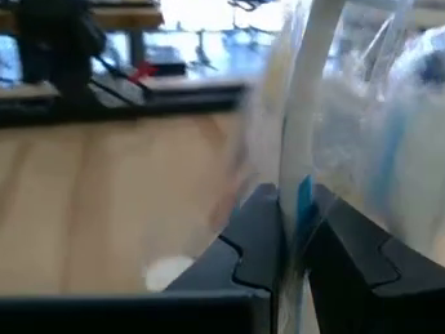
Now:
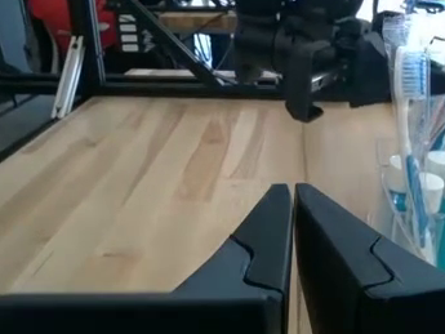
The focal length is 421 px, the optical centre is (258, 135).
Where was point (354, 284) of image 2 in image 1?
on the gripper
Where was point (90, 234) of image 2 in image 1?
out of view
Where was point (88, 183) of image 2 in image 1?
out of view
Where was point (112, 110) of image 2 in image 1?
out of view
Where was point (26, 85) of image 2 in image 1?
out of view
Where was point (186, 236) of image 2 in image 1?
out of view
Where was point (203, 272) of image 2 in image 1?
on the gripper
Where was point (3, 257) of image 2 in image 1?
out of view
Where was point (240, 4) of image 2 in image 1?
moved
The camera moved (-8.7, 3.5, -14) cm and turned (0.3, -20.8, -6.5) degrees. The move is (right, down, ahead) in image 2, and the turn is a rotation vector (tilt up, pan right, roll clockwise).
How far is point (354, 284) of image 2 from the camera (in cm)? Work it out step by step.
In image 1: it moves with the camera, so can't triangulate
Estimated depth ≈ 6.3 cm
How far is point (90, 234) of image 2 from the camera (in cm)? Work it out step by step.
In image 1: out of view, so can't triangulate
Estimated depth ≈ 38.0 cm
